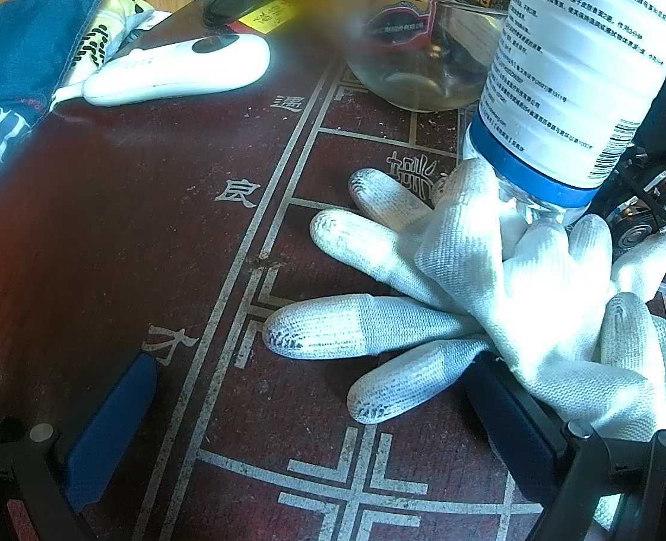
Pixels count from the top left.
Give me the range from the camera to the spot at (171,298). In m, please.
0.120 m

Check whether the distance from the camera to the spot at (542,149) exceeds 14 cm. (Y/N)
N

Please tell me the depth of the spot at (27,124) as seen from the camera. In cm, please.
17.9 cm

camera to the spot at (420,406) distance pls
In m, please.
0.105 m

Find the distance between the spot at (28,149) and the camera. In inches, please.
6.5 in

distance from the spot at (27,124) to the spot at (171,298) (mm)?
207 mm

